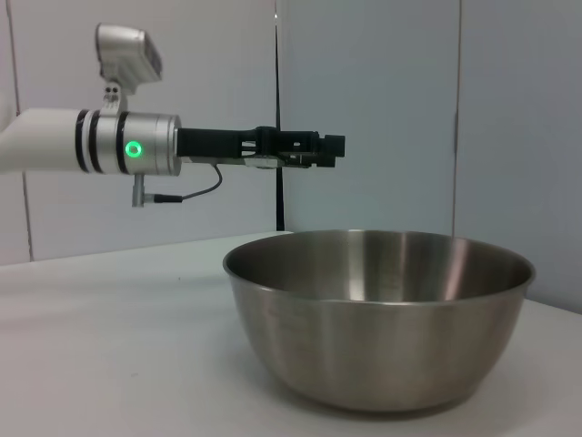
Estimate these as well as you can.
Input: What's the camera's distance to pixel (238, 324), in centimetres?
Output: 53.2
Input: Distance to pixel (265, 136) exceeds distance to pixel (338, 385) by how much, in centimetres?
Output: 15.5
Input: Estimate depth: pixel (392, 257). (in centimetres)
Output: 49.3
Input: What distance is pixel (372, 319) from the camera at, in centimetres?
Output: 31.2
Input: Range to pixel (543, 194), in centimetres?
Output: 56.5
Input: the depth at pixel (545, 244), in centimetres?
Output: 57.2
